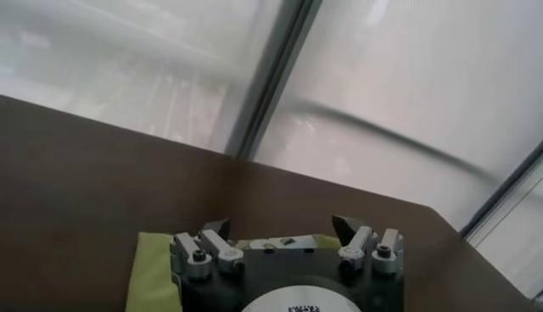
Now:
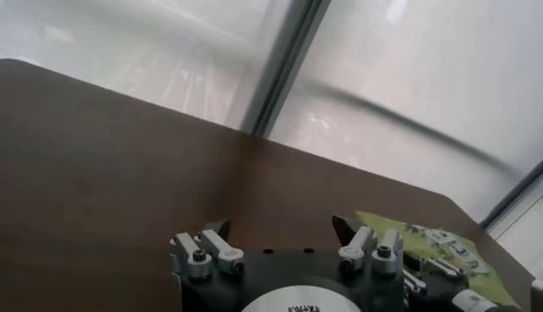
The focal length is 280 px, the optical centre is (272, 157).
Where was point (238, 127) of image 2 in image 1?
[224, 149]
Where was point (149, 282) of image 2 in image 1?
out of view
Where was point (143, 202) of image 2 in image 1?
[129, 243]
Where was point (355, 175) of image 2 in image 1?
[341, 193]
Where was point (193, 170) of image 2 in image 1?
[179, 202]
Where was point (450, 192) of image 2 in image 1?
[433, 203]
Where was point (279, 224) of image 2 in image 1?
hidden
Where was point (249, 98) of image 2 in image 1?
[233, 118]
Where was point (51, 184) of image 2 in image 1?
[30, 232]
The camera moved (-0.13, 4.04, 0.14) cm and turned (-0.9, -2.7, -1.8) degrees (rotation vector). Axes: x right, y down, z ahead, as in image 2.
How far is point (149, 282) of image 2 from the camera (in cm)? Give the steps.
Match in image 1: out of view, so can't triangulate
Depth by eye ≈ 28.9 cm
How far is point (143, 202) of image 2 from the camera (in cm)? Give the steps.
Match in image 1: (129, 243)
Lens distortion: small
Without the rotation = (129, 243) rotated by (0.9, 2.7, 1.8) degrees = (143, 232)
Parallax in y = 232 - 202 = 30 px
Pixels from centre = 232 - 157 = 75 px
Depth = (focal length · move down - pixels from centre · move ahead) / parallax = (280 · 4.04 - 75 · 0.14) / 30 = (1131.2 - 10.5) / 30 = 1120.7 / 30 = 37.4 cm
